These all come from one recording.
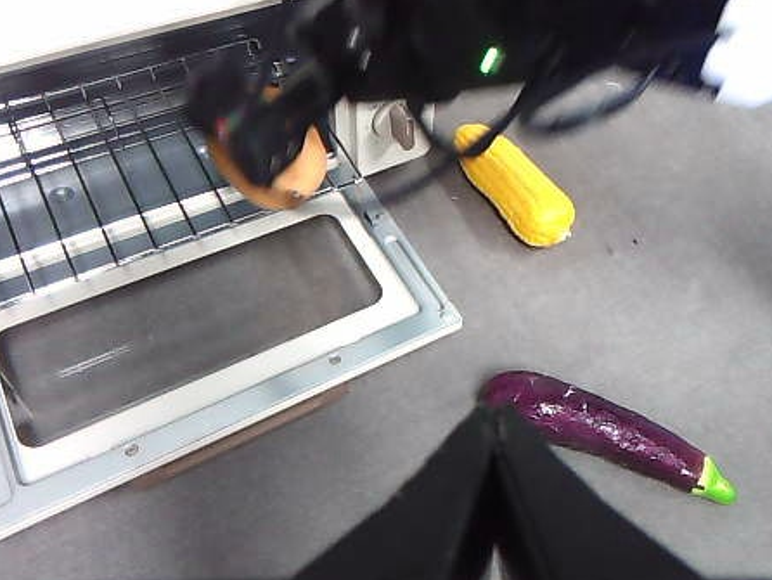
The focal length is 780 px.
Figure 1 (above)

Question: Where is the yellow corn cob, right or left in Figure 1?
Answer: right

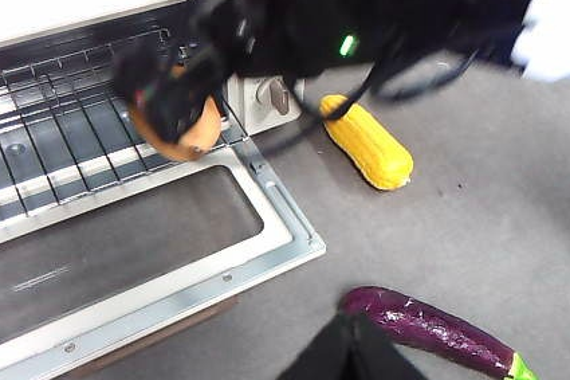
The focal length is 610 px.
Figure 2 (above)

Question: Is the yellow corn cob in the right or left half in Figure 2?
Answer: right

